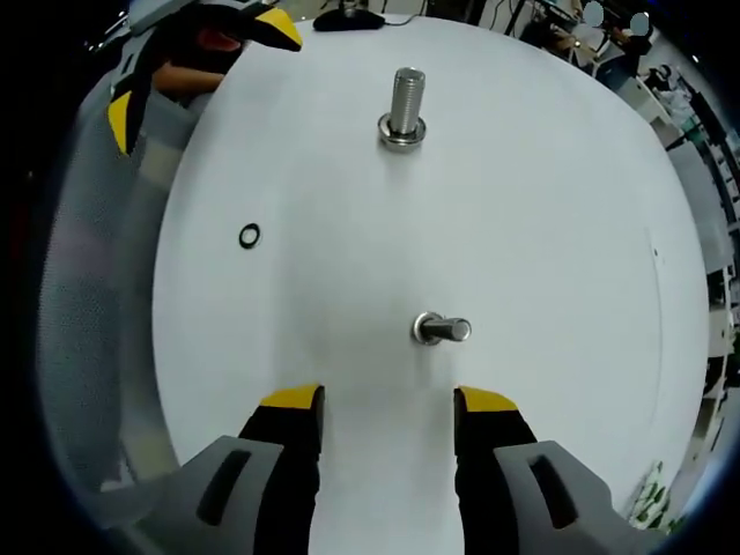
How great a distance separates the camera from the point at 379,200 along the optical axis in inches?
6.27

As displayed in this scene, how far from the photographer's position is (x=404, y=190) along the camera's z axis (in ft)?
0.528

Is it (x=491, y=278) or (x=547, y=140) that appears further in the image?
(x=547, y=140)

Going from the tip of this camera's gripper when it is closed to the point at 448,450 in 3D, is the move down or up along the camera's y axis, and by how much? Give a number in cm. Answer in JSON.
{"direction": "down", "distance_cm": 4.9}

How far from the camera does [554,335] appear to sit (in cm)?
14.5

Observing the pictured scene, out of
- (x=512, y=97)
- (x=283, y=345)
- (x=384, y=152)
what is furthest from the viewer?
(x=512, y=97)

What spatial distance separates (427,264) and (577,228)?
15.1cm

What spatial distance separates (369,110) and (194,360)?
0.246 metres

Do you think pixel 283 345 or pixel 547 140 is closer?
pixel 283 345

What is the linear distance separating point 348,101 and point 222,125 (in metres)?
0.132

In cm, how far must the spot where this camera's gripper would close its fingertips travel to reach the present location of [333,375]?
3.5

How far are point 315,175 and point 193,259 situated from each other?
0.115m

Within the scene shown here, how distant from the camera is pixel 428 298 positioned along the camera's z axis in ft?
0.487

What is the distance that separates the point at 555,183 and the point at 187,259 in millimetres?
321

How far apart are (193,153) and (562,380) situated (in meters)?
0.389

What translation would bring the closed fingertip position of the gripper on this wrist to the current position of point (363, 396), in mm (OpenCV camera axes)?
(-13, 6, 12)

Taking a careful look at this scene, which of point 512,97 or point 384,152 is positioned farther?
point 512,97

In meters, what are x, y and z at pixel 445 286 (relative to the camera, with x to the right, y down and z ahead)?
(0.042, 0.002, 0.150)

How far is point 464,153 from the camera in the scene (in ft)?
0.553

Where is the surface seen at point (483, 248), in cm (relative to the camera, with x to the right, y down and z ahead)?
(7.2, -2.4, 15.5)

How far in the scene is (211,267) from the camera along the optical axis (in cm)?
15.0

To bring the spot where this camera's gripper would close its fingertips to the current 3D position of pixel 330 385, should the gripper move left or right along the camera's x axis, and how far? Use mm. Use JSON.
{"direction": "left", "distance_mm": 33}

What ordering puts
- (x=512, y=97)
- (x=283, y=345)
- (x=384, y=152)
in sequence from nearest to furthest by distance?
(x=283, y=345)
(x=384, y=152)
(x=512, y=97)

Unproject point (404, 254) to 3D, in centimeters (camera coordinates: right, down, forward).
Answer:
(1.6, -1.8, 15.3)

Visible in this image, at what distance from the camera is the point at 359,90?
0.593 ft

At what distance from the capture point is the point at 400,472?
12.8cm

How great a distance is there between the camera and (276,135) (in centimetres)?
17.0
